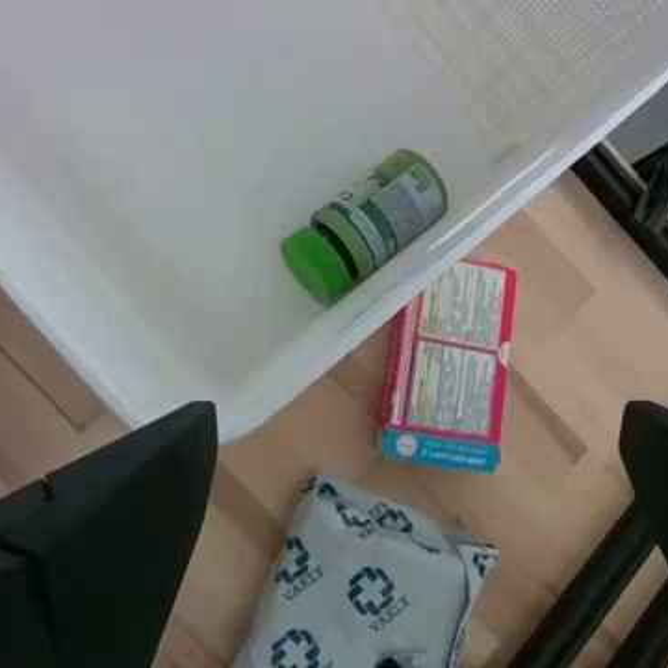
Q1. I need to line up with the cap @ (318,268). How far sideways? (Unit: cm) No need to be exact. Reply in plain English.
A1. My estimate is 4 cm to the left.

Q2. Tool tip moves 10 cm along its heading. Still short of the cap @ (318,268) afterwards?
A2. yep

